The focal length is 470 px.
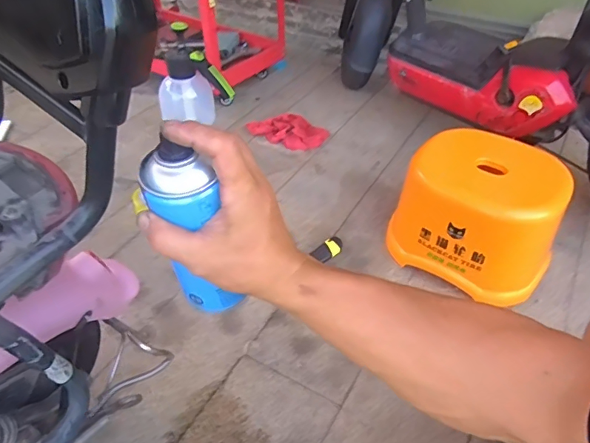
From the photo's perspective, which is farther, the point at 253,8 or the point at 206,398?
the point at 253,8

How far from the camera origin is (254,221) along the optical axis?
329 mm

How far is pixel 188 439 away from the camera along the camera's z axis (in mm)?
753

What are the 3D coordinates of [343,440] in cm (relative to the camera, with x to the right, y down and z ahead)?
(7.7, 34.7, 75.2)

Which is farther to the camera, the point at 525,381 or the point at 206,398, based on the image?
the point at 206,398

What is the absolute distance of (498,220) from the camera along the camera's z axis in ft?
2.741

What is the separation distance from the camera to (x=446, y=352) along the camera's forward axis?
0.315 meters

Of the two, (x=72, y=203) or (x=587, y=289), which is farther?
(x=587, y=289)

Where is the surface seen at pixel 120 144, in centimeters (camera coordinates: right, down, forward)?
(-48.0, -21.0, 130.3)

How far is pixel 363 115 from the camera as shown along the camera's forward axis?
1420 mm

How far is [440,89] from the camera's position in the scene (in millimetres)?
1149

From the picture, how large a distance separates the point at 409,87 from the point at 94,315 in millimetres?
963

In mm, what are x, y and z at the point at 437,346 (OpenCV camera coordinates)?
(95, 84, 318)

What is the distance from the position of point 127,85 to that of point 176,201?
88 millimetres

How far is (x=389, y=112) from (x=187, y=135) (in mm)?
1242

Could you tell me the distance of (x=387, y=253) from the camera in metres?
1.050

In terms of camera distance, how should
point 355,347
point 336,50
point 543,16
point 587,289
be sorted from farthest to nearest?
point 336,50 > point 543,16 > point 587,289 > point 355,347

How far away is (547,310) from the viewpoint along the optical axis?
3.033ft

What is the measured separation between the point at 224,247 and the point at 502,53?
0.839 metres

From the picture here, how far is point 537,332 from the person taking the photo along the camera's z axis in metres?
0.317

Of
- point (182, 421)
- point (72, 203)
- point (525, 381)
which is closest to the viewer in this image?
point (525, 381)

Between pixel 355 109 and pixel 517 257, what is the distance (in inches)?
28.88

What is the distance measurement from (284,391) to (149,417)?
227 mm
